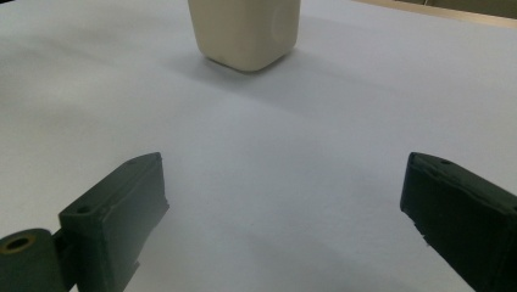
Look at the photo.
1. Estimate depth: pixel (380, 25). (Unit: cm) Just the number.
31.2
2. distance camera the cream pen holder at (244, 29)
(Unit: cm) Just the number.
20.7
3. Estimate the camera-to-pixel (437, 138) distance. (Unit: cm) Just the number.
18.0
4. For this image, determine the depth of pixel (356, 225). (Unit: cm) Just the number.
13.7
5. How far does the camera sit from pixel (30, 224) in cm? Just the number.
14.3
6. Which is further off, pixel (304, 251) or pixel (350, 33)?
pixel (350, 33)
